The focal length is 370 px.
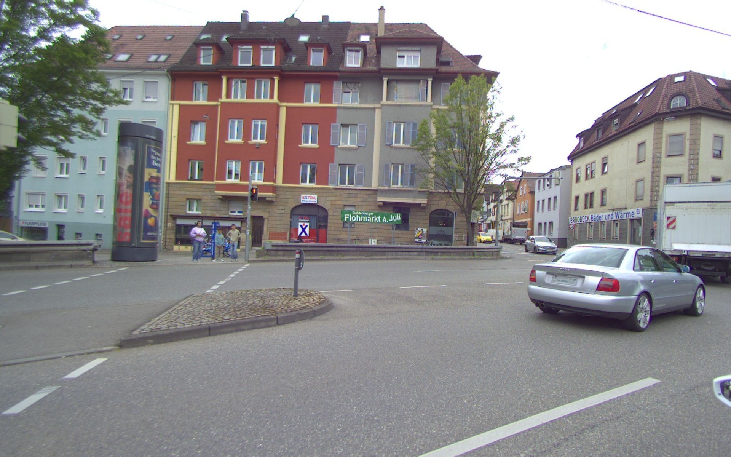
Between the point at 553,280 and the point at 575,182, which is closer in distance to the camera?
the point at 553,280

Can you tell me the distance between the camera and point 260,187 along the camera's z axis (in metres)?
30.8

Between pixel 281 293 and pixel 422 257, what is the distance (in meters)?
13.0

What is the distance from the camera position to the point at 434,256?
20208 millimetres

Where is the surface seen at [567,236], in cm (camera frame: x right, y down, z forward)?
(2440, 66, 4591)

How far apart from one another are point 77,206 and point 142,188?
26.1 metres

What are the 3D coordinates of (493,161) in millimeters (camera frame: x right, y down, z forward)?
(8186, -4361, 24461)

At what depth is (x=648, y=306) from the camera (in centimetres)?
646

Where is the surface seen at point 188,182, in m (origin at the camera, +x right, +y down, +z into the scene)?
(-15.42, -4.02, 32.15)

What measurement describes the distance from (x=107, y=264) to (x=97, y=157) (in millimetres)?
26752

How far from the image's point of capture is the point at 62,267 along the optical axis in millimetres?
11006

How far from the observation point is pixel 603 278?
566 centimetres

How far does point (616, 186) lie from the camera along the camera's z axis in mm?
35982

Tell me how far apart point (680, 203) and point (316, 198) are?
2371 centimetres

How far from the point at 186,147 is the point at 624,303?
33.7 meters

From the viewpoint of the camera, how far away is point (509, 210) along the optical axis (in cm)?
7172

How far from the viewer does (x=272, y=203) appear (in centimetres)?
3153

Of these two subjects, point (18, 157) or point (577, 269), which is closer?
point (577, 269)

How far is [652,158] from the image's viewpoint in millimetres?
31131

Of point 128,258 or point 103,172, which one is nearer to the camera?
point 128,258

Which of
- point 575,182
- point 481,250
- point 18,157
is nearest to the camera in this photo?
point 18,157

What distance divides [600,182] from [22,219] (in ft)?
182

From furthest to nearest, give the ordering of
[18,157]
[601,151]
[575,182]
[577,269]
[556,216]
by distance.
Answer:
[556,216] → [575,182] → [601,151] → [18,157] → [577,269]
